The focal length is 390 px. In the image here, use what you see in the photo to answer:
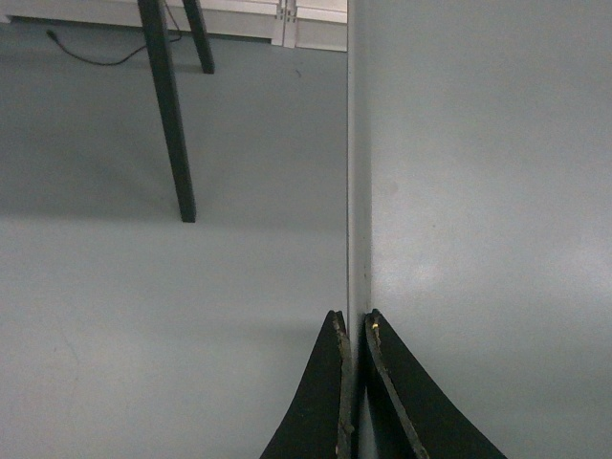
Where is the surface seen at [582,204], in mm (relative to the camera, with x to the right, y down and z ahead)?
(83, -10, 119)

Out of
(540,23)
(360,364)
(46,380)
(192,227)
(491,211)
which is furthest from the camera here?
(192,227)

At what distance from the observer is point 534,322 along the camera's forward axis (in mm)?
107

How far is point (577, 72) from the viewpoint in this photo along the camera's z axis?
0.140 metres

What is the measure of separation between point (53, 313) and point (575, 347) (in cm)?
104.1

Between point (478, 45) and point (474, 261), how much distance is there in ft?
0.283

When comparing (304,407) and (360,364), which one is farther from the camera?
(360,364)

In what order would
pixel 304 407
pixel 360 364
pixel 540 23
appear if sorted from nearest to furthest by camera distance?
pixel 304 407 → pixel 360 364 → pixel 540 23

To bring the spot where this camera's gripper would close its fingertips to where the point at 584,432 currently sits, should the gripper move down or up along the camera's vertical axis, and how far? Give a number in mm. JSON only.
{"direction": "down", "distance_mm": 29}

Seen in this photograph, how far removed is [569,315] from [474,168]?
5.0cm

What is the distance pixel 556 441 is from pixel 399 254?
0.063 metres

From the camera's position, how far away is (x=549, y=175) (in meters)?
0.121

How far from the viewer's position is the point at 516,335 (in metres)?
0.106

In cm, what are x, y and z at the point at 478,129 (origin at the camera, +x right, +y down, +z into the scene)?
(5.3, -3.5, 12.5)

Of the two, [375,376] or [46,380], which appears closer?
[375,376]

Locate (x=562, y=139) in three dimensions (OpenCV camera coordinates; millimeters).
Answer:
(81, -32, 125)

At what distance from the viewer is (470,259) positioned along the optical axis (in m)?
0.112

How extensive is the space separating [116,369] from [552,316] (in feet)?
3.073

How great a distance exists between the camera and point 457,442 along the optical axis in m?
0.061

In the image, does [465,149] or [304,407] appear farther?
[465,149]

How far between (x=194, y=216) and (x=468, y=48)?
0.946 metres

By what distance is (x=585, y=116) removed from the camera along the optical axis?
130 mm

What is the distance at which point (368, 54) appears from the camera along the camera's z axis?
129 mm

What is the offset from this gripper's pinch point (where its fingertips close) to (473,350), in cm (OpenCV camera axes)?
(3.4, 0.9, 0.4)

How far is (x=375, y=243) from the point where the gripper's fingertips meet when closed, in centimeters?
2.5

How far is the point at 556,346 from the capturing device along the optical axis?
0.105 metres

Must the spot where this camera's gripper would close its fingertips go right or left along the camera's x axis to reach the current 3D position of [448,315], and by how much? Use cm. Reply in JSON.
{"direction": "right", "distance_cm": 2.9}
